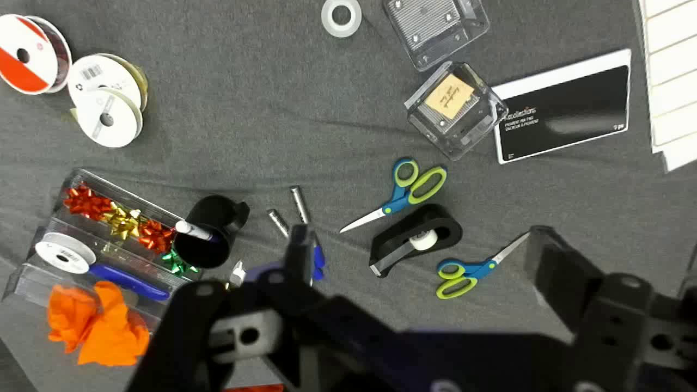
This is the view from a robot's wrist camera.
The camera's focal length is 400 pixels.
Quick one: depth of the black mug?
24.9 inches
The white-and-black pack — real length?
7.9 inches
Distance between the black mug at pixel column 205, row 247 and the black tape dispenser at pixel column 416, row 239 please
13.4 inches
